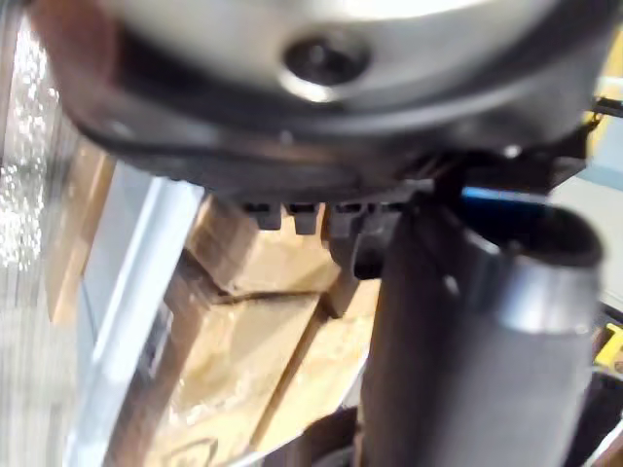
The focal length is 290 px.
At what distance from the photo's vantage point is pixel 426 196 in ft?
0.199

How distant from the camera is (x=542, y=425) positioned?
0.161ft

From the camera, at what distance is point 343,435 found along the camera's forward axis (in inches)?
4.31

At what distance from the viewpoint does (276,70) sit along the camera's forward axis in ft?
0.139

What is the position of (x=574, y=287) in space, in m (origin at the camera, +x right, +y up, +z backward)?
(0.037, -0.006, -0.043)

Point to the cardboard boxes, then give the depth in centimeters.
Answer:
[243,361], 24.4 centimeters

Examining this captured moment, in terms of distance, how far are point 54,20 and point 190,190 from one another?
10.2 centimetres

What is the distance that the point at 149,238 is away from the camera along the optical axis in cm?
15.0

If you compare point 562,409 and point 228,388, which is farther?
point 228,388

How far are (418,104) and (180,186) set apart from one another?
0.402ft

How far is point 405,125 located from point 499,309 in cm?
3.2

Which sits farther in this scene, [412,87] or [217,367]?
[217,367]

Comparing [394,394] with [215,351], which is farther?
[215,351]

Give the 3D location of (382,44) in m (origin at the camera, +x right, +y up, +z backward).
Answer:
(0.008, 0.028, -0.040)

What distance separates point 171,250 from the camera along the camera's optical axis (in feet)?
0.510

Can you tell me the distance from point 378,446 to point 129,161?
8.0cm

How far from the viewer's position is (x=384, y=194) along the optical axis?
0.073 m

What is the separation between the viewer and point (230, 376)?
0.243 metres
